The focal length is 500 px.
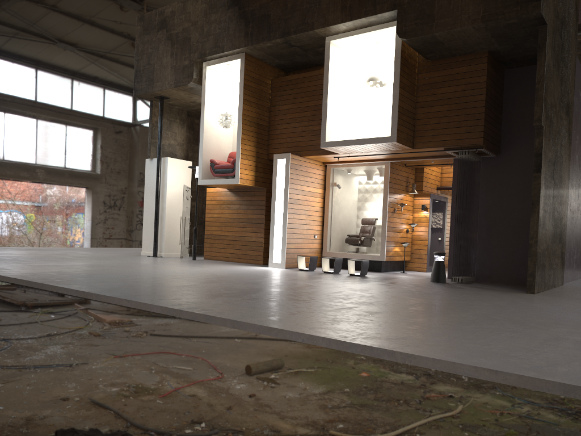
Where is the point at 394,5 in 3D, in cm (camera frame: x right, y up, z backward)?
(220, 500, -1060)

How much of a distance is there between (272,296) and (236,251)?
7.79m

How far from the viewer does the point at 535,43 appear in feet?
33.8

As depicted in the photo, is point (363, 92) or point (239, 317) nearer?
point (239, 317)

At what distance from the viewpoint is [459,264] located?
11363 mm

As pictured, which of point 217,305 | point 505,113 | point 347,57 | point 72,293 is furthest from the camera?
point 347,57

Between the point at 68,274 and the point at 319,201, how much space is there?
24.6 ft

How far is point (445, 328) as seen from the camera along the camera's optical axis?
17.6 feet

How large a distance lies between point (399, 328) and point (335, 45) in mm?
9112

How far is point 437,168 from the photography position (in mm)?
15616

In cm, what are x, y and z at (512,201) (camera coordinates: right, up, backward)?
(522, 97, -1180)

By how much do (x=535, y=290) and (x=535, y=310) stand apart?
2778 mm

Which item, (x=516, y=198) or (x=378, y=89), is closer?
(x=516, y=198)

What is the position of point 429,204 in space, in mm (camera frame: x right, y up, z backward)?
(4053, 1140, -14681)

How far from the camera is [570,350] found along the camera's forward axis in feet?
14.9

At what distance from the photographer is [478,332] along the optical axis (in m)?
5.23

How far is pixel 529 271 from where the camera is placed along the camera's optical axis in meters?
9.72

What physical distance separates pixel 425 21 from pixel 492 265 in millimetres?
5753

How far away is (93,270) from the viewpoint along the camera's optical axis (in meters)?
10.3

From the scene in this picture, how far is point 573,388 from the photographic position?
3424 millimetres

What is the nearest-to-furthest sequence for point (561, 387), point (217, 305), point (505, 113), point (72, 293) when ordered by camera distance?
point (561, 387)
point (217, 305)
point (72, 293)
point (505, 113)

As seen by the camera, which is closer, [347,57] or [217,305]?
[217,305]

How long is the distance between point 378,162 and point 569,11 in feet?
17.9
